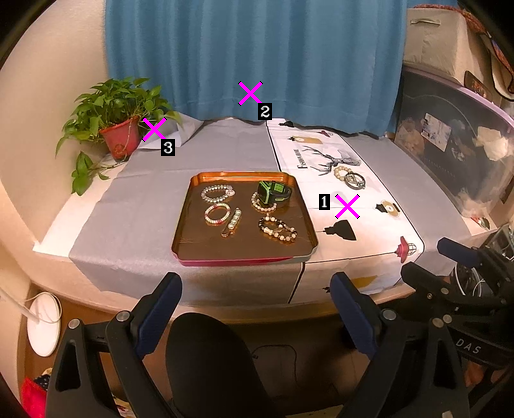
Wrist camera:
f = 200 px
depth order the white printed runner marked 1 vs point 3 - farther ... point 3
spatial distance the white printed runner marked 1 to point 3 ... 0.660 meters
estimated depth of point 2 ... 0.671 meters
